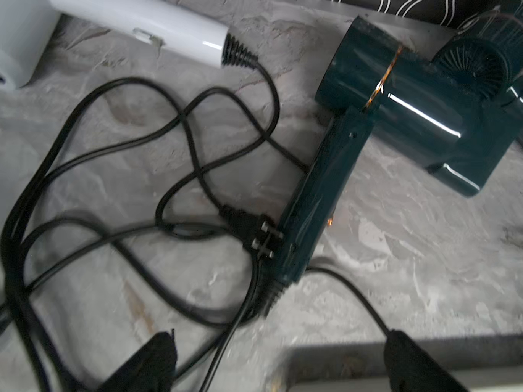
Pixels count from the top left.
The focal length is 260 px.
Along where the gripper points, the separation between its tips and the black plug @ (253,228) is 0.084 m.
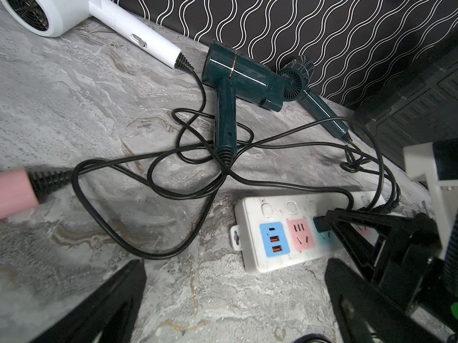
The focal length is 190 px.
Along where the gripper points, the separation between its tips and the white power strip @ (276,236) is 0.102 m.
